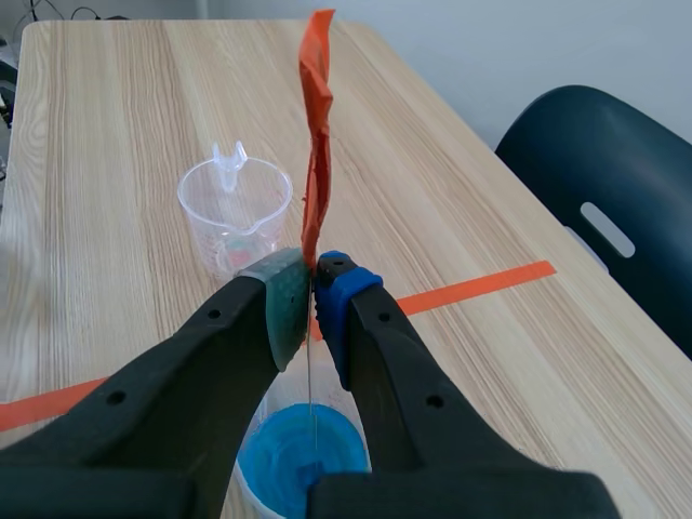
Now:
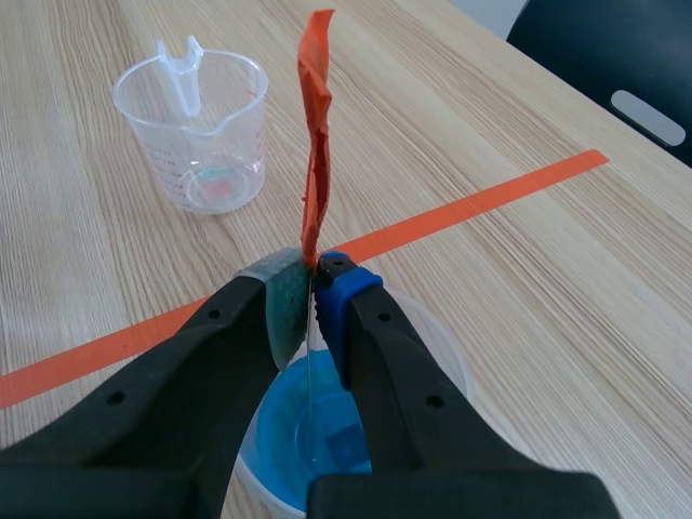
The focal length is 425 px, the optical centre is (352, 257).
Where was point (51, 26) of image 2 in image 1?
[123, 94]
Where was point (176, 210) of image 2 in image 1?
[206, 271]
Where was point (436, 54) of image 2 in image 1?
[433, 158]
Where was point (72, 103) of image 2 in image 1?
[134, 166]
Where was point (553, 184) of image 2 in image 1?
[506, 287]
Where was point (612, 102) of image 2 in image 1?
[581, 210]
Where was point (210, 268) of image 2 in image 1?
hidden
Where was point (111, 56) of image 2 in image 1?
[169, 127]
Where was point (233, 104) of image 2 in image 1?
[263, 196]
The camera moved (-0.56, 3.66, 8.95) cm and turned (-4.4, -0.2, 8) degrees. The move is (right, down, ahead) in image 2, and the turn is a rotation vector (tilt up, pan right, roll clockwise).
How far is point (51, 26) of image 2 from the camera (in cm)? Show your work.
Match in image 1: (123, 94)
Lens distortion: small
With the camera's turn undone = (123, 94) rotated by (4.4, 0.2, -8) degrees = (95, 91)
Disparity in y = 91 - 26 = 65 px
Pixels from centre = 91 - 257 = -166 px
Depth = (focal length · move down - pixels from centre · move ahead) / disparity = (425 · 3.66 - (-166) · 8.95) / 65 = (1555.5 - (-1485.7)) / 65 = 3041.2 / 65 = 46.8 cm
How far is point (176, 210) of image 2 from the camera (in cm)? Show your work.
Match in image 1: (206, 271)
Lens distortion: small
With the camera's turn undone = (206, 271) rotated by (4.4, 0.2, -8) degrees = (209, 258)
Disparity in y = 258 - 210 = 48 px
Pixels from centre = 258 - 257 = 1 px
Depth = (focal length · move down - pixels from centre · move ahead) / disparity = (425 · 3.66 - 1 · 8.95) / 48 = (1555.5 - 8.95) / 48 = 1546.55 / 48 = 32.2 cm
